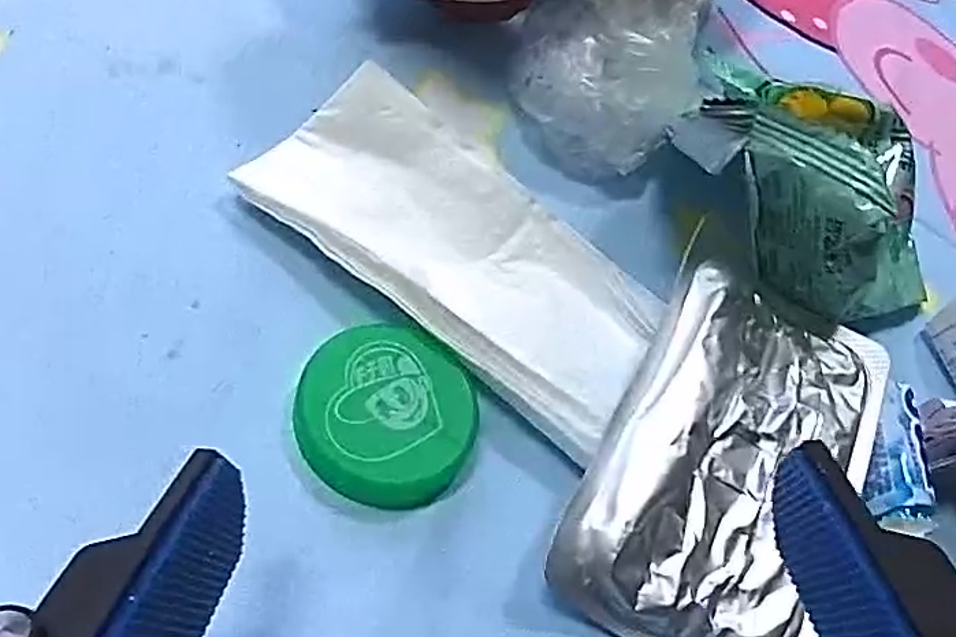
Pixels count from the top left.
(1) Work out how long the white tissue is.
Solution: The true length of the white tissue, not its pixel size, is 0.096 meters.
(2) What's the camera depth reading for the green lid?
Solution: The green lid is at a depth of 0.161 meters.
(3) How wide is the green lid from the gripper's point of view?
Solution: A gripper closing on the green lid needs an opening of about 0.036 meters.
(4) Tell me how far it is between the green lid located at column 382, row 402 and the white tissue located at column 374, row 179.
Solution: The straight-line distance between the green lid located at column 382, row 402 and the white tissue located at column 374, row 179 is 0.055 meters.
